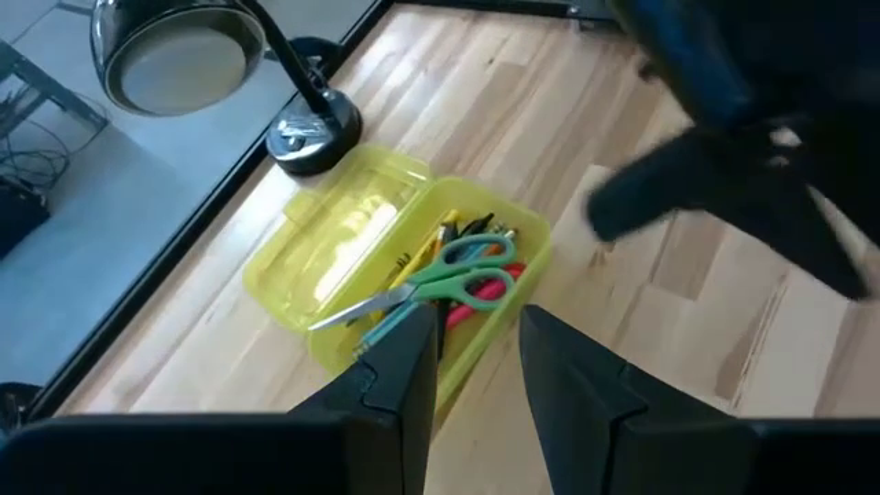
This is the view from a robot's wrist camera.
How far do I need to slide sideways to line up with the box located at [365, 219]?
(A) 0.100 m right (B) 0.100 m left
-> (B)
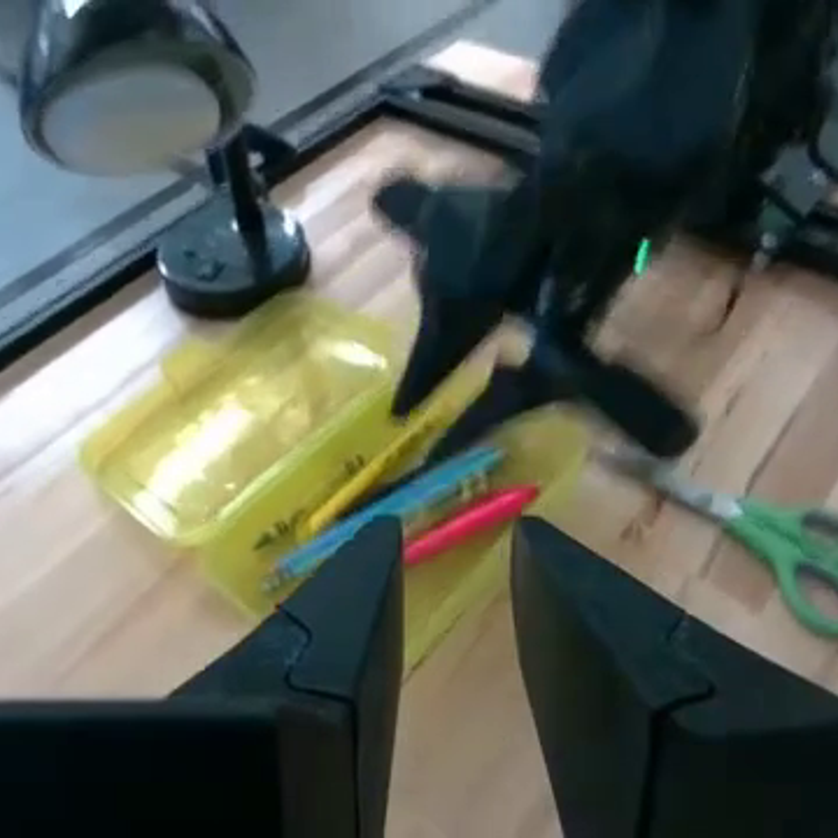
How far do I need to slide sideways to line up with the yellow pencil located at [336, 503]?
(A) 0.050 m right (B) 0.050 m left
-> (B)
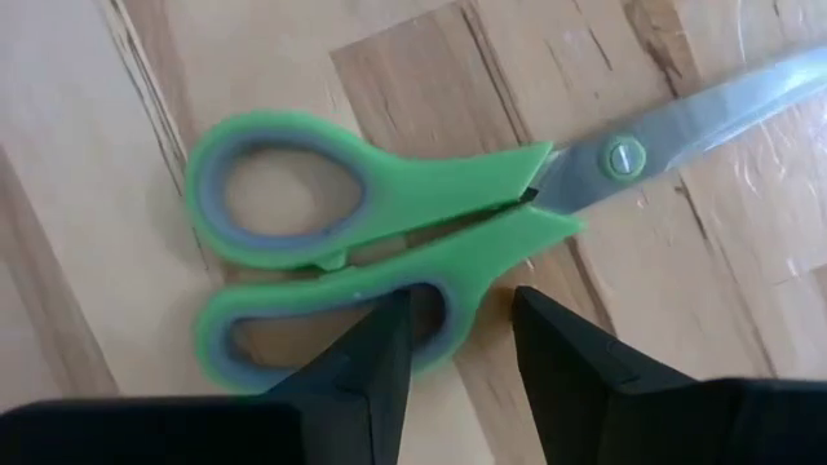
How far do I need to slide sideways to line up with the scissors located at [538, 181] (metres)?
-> 0.019 m right.
